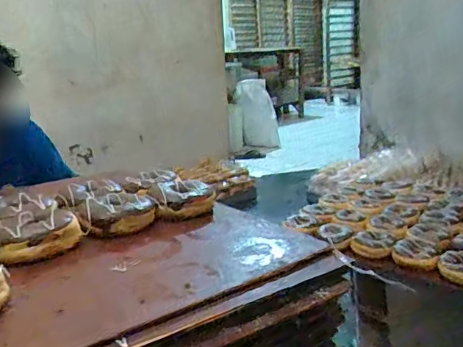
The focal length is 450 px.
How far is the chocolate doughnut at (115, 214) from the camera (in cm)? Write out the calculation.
Edges: (77, 218), (156, 207)
True span ≈ 10.1 cm
Span in pixels = sqrt((156 - 77)^2 + (218 - 207)^2) = 80 px
Depth = focal length * true span / span in pixels = 450 * 10.1 / 80 = 56.8 cm
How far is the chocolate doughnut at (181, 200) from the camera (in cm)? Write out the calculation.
Edges: (148, 194), (215, 191)
True span ≈ 9.3 cm
Span in pixels = sqrt((215 - 148)^2 + (194 - 191)^2) = 67 px
Depth = focal length * true span / span in pixels = 450 * 9.3 / 67 = 62.5 cm
